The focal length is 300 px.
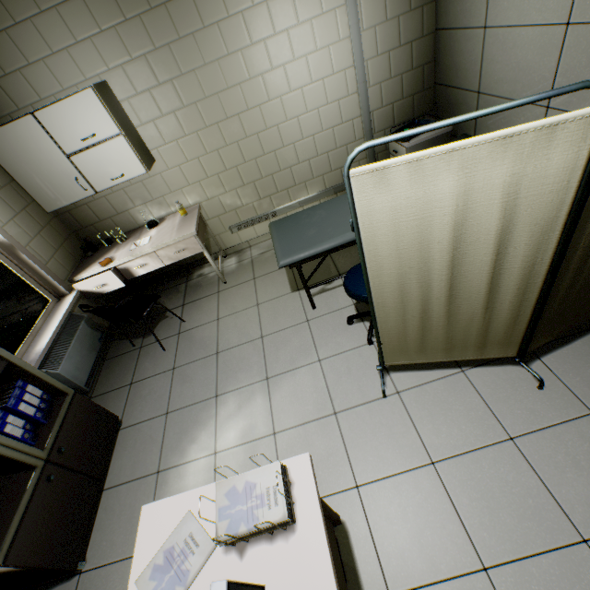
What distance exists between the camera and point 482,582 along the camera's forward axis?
4.79 ft

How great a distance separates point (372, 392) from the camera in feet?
7.52

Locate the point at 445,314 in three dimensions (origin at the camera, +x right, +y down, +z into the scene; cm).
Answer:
(90, 12, 176)

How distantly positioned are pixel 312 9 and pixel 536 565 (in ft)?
14.5

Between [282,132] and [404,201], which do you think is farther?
[282,132]

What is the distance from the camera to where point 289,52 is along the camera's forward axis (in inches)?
119

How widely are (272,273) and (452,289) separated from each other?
244 centimetres

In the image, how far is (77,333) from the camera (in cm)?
319

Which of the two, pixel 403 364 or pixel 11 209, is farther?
pixel 11 209

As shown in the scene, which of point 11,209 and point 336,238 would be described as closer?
point 336,238

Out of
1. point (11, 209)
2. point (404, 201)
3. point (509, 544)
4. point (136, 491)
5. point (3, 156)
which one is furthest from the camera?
point (11, 209)

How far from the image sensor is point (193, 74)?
2.99m

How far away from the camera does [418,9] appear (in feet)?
9.78

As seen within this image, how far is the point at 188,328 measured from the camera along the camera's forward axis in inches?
138

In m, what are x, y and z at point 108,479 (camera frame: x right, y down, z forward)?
(-1.55, 1.54, 2.46)

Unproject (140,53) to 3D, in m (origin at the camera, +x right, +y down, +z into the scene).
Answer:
(-1.47, -2.31, 2.82)

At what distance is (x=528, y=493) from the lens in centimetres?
163

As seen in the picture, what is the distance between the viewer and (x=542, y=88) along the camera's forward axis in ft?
7.27

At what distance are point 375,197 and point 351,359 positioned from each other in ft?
5.24

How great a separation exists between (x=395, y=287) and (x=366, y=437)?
3.72ft

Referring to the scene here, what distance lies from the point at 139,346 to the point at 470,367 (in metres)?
3.45

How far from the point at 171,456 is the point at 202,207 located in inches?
114

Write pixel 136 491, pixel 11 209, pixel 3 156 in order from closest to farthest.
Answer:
pixel 136 491, pixel 3 156, pixel 11 209
